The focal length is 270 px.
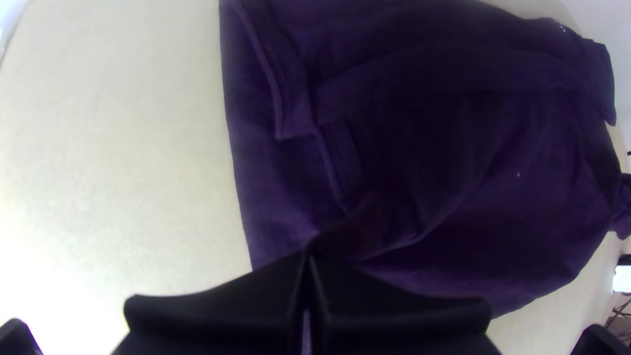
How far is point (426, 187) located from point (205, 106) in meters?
0.154

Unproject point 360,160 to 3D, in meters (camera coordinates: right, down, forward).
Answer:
(0.028, -0.011, 0.163)

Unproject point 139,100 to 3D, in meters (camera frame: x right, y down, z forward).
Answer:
(-0.121, -0.055, 0.151)

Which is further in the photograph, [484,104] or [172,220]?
[484,104]

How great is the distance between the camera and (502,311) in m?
0.166

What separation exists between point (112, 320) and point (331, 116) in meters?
0.202

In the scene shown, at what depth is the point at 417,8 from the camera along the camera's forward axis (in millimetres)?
190

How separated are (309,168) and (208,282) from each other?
91 mm

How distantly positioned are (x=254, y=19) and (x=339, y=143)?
0.351 feet

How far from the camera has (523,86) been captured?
0.192 meters

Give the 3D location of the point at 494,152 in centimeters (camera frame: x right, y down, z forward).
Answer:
(14.1, -2.1, 17.7)

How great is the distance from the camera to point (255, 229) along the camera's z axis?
14.7cm

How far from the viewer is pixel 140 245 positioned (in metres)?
0.136

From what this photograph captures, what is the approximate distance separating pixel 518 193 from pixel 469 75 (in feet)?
0.347

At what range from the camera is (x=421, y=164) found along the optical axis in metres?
0.172

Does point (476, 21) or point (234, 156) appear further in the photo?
point (476, 21)

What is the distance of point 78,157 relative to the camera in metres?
0.136

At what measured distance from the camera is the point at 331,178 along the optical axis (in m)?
0.156

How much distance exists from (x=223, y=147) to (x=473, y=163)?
0.573 feet

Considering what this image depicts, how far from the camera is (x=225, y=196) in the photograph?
0.496 ft
